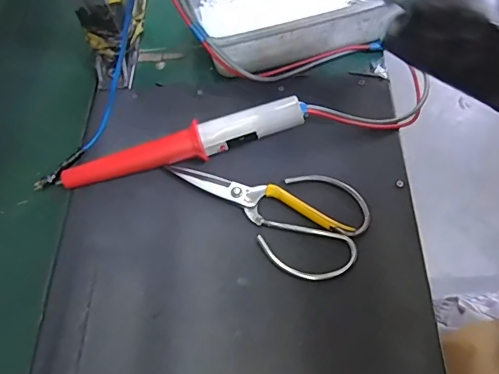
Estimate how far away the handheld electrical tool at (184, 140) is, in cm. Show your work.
Opposite edges: (71, 188), (301, 101)
True size parallel to the image plane ~ 24.8 cm
Apparent size = sqrt((301 - 71)**2 + (188 - 101)**2) = 246 px
Focal length ~ 440 px
Depth = focal length * true size / apparent size = 440 * 24.8 / 246 = 44.4 cm
